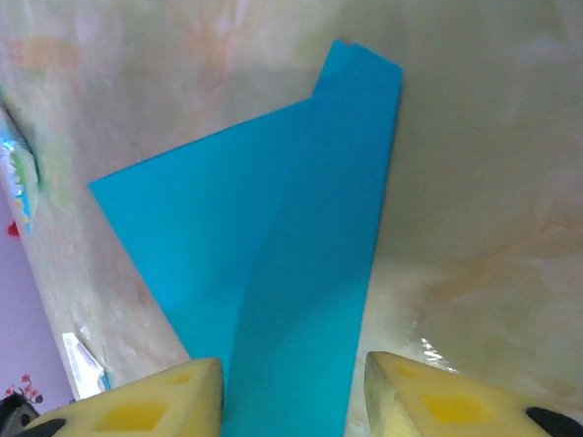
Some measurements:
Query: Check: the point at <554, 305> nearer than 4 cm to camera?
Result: Nope
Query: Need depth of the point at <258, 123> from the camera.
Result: ~10.6 cm
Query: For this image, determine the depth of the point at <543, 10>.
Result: ~6.4 cm
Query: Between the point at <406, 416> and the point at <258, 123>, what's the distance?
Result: ~7.8 cm
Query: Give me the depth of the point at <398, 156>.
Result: ~8.9 cm
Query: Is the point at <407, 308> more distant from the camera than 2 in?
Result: Yep
